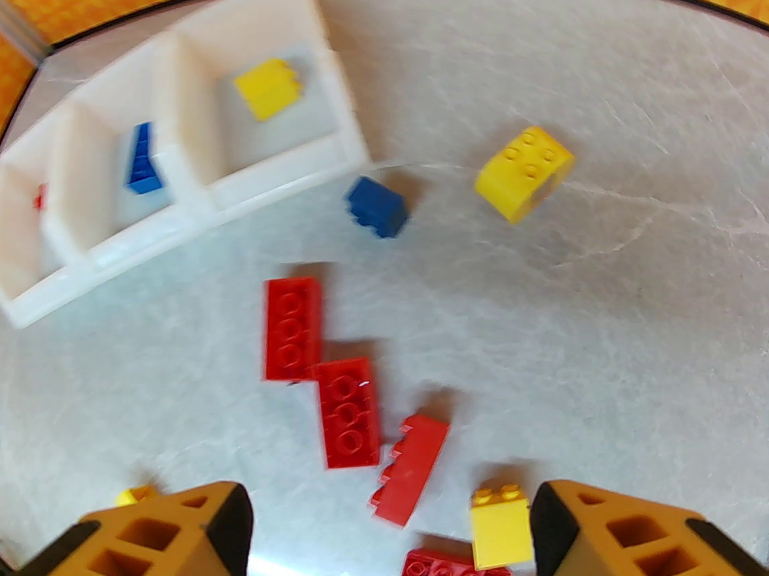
If this photo were rotated 90 degrees clockwise, would the yellow lego at column 521, row 175 end up below or above the blue lego at column 378, row 206?

below

From the camera's viewpoint, on which side of the yellow lego at column 521, row 175 is the red lego at column 347, row 393 not located: left or right?

right

Which is safer from a crop that removes the top part of the photo, the blue lego at column 378, row 206 or the red lego at column 347, row 393?

the red lego

With scissors working down from the picture's top, which of the red lego at column 347, row 393 or the yellow lego at column 521, row 175 do they reach first?

the yellow lego

